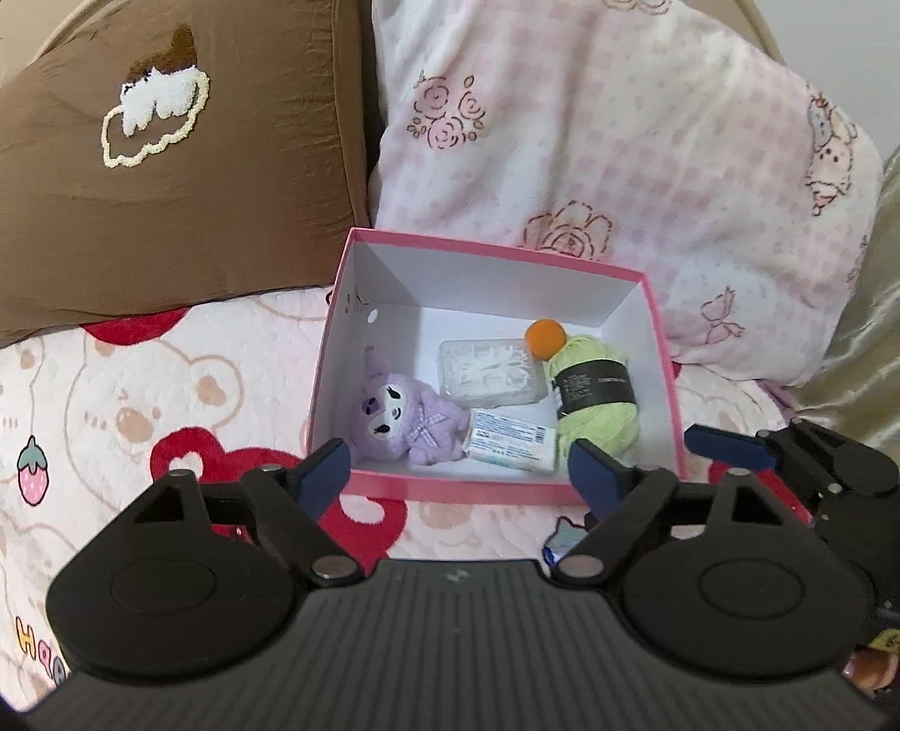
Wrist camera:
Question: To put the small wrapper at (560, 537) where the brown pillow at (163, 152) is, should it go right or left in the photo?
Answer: left

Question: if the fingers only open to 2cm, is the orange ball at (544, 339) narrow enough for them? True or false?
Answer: False

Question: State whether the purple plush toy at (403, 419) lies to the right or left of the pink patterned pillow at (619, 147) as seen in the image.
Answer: left

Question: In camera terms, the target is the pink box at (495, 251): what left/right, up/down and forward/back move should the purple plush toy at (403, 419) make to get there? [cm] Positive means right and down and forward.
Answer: [+7.8, -14.3, +1.7]

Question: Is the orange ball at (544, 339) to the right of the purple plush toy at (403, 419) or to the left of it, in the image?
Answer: right

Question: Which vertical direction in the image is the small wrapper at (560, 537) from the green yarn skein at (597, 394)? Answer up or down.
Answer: down

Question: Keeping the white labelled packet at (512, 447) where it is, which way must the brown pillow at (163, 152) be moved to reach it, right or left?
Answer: right

